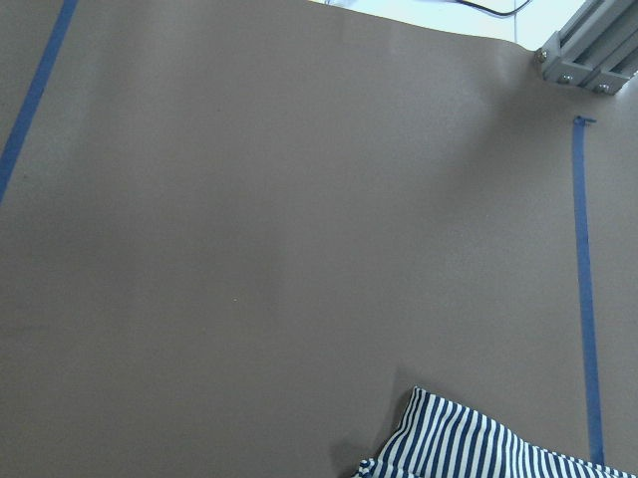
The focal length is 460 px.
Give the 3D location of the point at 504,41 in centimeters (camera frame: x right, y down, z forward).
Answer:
(15.6, -16.8, 38.8)

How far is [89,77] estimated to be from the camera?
322 millimetres

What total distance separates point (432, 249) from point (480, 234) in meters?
0.040

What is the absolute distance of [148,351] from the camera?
0.896 feet

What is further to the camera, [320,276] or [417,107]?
[417,107]

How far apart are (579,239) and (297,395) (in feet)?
0.772

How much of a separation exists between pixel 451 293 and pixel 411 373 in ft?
0.201

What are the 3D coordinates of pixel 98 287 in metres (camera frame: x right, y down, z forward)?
(-0.134, 0.028, 0.280)

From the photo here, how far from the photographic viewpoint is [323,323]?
0.294m

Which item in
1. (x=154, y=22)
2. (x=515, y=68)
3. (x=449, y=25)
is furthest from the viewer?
(x=449, y=25)

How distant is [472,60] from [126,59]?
268mm

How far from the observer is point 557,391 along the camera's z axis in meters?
0.303

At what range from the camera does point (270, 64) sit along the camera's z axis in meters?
0.348

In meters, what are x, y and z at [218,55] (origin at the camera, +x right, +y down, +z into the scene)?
(-0.075, -0.138, 0.344)

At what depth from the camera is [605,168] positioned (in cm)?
36.7

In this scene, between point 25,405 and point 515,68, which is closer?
point 25,405

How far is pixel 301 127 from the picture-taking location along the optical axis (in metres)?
0.336

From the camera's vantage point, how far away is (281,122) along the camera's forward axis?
0.334 meters

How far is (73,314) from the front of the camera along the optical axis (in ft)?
0.895

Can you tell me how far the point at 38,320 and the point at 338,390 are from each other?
18.1cm

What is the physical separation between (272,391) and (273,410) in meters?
0.011

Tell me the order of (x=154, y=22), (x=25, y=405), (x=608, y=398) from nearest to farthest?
(x=25, y=405), (x=608, y=398), (x=154, y=22)

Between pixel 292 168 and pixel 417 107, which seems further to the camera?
pixel 417 107
